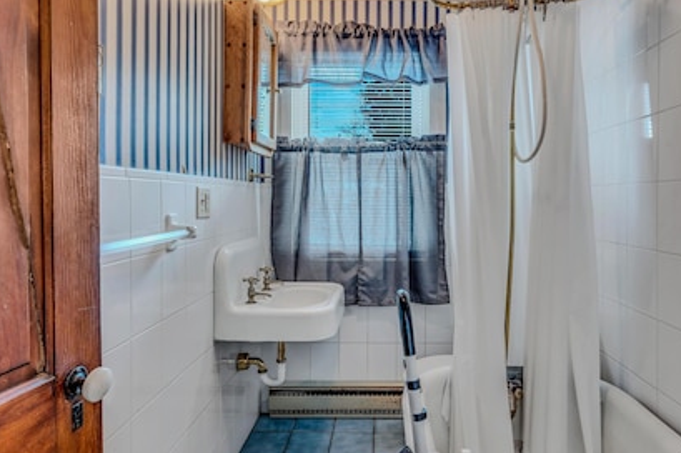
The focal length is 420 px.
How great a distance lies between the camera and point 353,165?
2.26m

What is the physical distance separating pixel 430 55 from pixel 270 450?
210 cm

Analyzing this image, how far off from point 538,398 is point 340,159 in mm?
1473

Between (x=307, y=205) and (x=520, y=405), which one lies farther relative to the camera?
(x=307, y=205)

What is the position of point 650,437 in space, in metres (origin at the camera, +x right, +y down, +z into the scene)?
(0.88, 0.59, 1.12)

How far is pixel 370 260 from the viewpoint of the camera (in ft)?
7.44

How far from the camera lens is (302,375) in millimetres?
2347

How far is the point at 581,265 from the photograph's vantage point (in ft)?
4.17

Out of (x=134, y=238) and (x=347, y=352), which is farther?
(x=347, y=352)

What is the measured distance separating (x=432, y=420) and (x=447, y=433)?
8 cm

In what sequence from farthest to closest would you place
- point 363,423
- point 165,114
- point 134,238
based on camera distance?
point 363,423 > point 165,114 > point 134,238

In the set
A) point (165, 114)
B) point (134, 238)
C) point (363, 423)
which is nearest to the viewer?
point (134, 238)

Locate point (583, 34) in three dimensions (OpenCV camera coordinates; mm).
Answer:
(1018, -800, 1604)

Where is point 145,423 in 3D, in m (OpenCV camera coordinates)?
(-0.53, 0.55, 1.26)

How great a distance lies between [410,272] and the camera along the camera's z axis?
2.25 meters

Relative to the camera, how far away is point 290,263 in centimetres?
232

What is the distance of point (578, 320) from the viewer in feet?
4.20

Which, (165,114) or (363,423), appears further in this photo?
(363,423)

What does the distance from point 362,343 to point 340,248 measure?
21.0 inches

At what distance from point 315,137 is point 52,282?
1.75 m

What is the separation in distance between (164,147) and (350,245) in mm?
1162

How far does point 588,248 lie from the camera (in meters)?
1.26

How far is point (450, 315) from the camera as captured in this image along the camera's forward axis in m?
2.22
